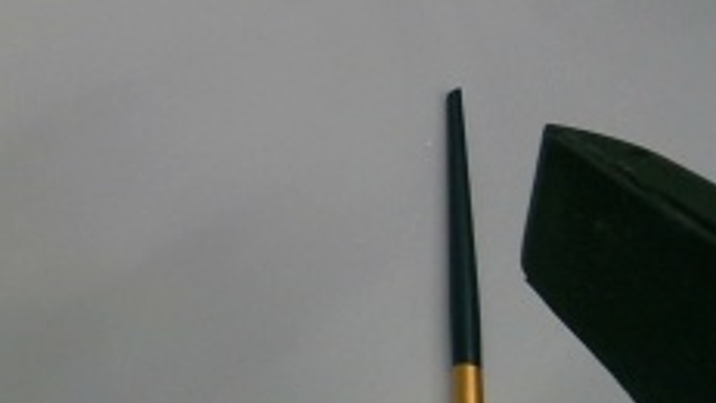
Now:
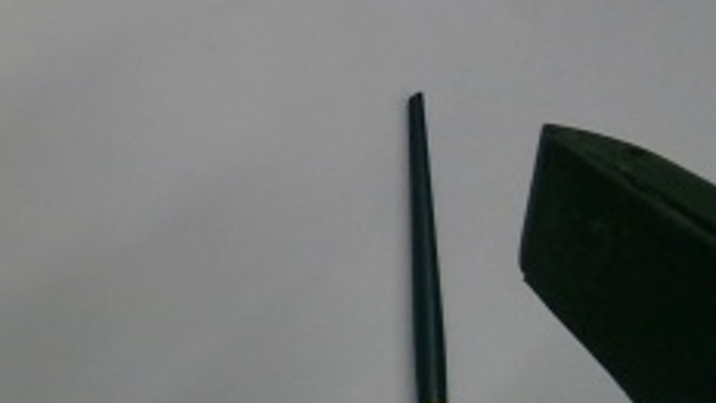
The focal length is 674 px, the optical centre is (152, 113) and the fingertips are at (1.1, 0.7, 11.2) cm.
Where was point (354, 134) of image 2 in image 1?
[395, 123]
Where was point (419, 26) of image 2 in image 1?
[458, 32]
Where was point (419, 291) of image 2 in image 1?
[456, 279]
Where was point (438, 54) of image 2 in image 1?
[475, 57]
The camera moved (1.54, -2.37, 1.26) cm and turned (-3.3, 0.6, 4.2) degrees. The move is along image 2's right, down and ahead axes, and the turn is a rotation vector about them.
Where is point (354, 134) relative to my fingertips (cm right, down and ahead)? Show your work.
Same point in image 1: (395, 123)
Lens distortion: small
Without the rotation = (395, 123) rotated by (3.3, -0.6, -4.2) degrees = (386, 67)
Parallax in y = 67 - 134 = -67 px
Pixels from centre = 67 - 113 = -46 px
Depth = (focal length * move down - pixels from centre * move ahead) / parallax = (674 * (-2.37) - (-46) * 1.26) / (-67) = (-1597.38 - (-57.96)) / (-67) = -1539.42 / (-67) = 23.0 cm
Right of the camera = (x - centre x) * depth / focal length = (354 - 152) * 23.0 / 674 = 6.9 cm
Down from the camera = (y - centre y) * depth / focal length = (134 - 113) * 23.0 / 674 = 0.7 cm
Offset = (right, down, depth) - fingertips = (6.9, 0.7, 23.0) - (1.1, 0.7, 11.2) = (5.8, 0.0, 11.8) cm
Between the fingers? no
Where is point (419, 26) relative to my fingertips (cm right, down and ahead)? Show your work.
Same point in image 1: (458, 32)
Lens distortion: small
Without the rotation = (458, 32) rotated by (3.3, -0.6, -4.2) degrees = (444, -29)
Parallax in y = -29 - 26 = -55 px
Pixels from centre = -29 - 113 = -142 px
Depth = (focal length * move down - pixels from centre * move ahead) / parallax = (674 * (-2.37) - (-142) * 1.26) / (-55) = (-1597.38 - (-178.92)) / (-55) = -1418.46 / (-55) = 25.8 cm
Right of the camera = (x - centre x) * depth / focal length = (419 - 152) * 25.8 / 674 = 10.2 cm
Down from the camera = (y - centre y) * depth / focal length = (26 - 113) * 25.8 / 674 = -3.3 cm
Offset = (right, down, depth) - fingertips = (10.2, -3.3, 25.8) - (1.1, 0.7, 11.2) = (9.1, -4.0, 14.6) cm
Between the fingers? no
